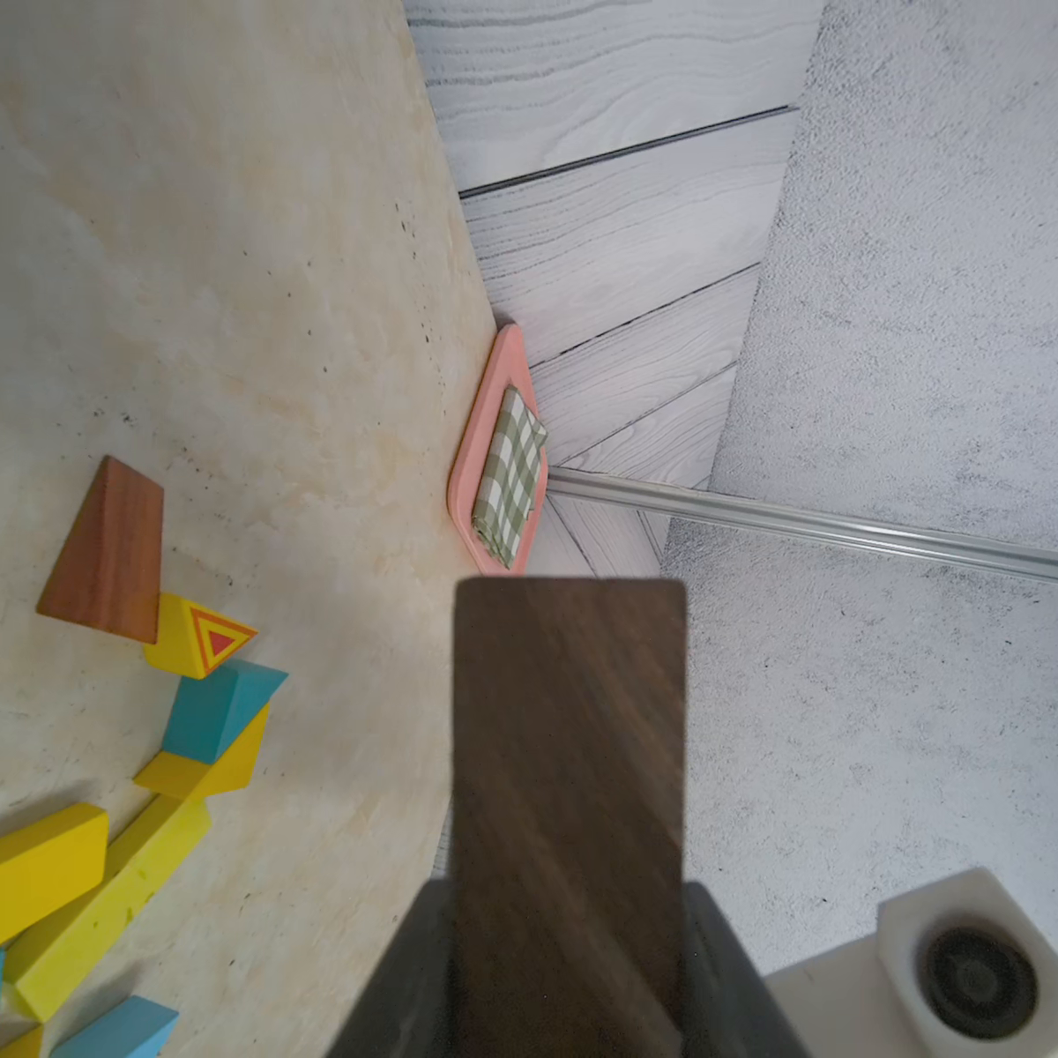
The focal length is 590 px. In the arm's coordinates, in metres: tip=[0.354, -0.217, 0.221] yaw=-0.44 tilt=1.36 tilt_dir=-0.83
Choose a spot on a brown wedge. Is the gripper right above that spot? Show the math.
Brown wedge: at (568, 778)
Where the gripper would land: left of the picture
Offset right in the picture ≈ 0.009 m
Offset up in the picture ≈ 0.026 m
Picture right, in the arm's axes = (cos(yaw), sin(yaw)) = (cos(-0.44), sin(-0.44)) = (0.905, -0.426)
Picture up, in the arm's axes = (-sin(yaw), cos(yaw)) = (0.426, 0.905)
Move = offset right * picture right + offset up * picture up = 0.009 * (0.905, -0.426) + 0.026 * (0.426, 0.905) = (0.019, 0.020) m
Target = tip + move = (0.354, -0.217) + (0.019, 0.020) = (0.373, -0.197) m
Length of the move = sqrt(0.019^2 + 0.020^2) = 0.028 m
Lined up (within 0.02 m)? 0.028 >= 0.02, so no
